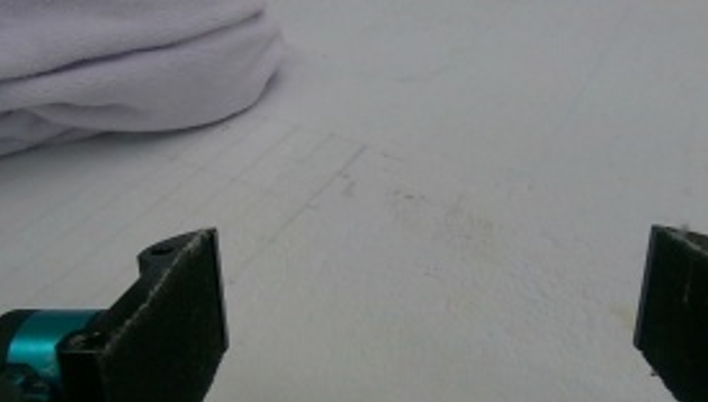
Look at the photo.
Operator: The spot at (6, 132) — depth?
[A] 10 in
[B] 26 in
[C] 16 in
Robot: A
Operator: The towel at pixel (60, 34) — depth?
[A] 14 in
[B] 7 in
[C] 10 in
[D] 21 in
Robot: C
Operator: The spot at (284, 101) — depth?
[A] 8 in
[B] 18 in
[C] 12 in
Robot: C
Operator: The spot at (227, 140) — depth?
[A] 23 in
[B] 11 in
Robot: B
